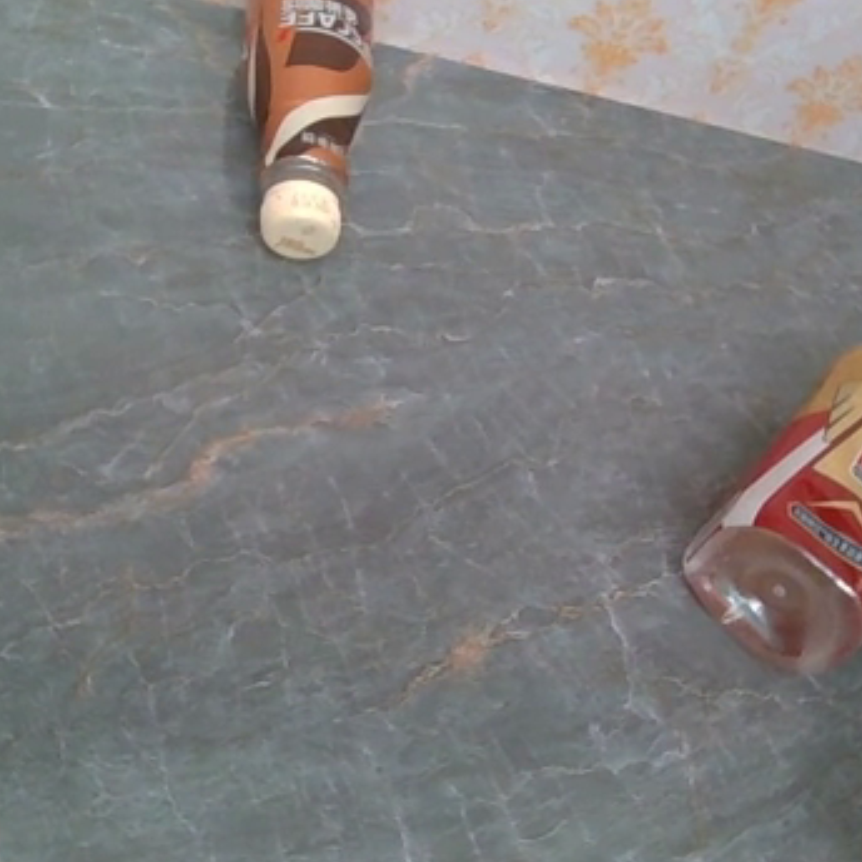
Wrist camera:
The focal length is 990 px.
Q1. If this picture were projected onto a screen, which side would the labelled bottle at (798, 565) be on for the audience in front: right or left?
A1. right

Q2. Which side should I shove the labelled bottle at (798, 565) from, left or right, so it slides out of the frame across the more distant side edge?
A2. right

